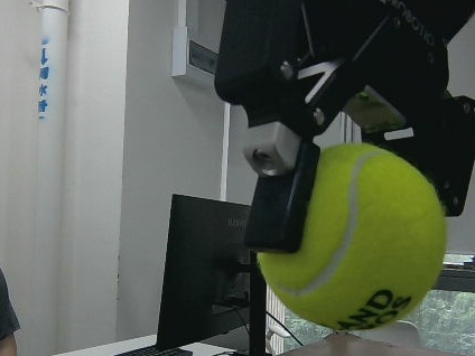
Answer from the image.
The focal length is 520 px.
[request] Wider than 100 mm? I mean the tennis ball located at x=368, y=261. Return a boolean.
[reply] false
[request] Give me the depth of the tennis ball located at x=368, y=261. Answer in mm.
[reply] 177
